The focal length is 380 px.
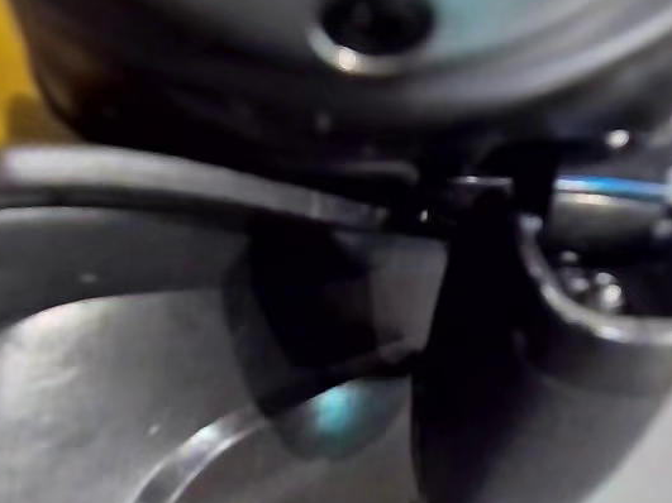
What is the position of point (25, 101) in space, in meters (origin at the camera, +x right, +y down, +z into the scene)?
(-0.055, -0.027, 0.073)

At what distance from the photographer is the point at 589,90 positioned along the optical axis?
0.043 m

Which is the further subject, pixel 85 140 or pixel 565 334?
pixel 85 140

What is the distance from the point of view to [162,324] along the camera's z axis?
0.063m

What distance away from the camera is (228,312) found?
6.8 centimetres

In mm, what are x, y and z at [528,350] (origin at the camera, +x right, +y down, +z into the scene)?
(23, 12, 43)

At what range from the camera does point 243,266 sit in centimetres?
6.6

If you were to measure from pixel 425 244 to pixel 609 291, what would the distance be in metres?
0.038

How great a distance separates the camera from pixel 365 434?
0.083 m

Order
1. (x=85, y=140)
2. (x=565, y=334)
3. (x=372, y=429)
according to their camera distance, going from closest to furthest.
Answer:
(x=565, y=334) → (x=85, y=140) → (x=372, y=429)

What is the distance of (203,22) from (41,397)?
0.181 ft

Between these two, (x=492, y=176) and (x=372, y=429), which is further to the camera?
(x=372, y=429)

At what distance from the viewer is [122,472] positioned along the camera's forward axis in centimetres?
6.1

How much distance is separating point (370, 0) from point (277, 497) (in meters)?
0.086

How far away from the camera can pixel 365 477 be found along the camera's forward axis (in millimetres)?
87

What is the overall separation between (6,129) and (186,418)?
0.059 metres

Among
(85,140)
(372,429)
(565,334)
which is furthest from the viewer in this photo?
(372,429)

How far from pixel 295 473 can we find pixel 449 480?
3.4 centimetres

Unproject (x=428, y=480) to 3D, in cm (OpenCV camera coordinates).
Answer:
(1.7, 4.2, 6.4)

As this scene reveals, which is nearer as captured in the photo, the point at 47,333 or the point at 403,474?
the point at 47,333

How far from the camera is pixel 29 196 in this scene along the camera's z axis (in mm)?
45

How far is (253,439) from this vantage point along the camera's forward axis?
7.1cm
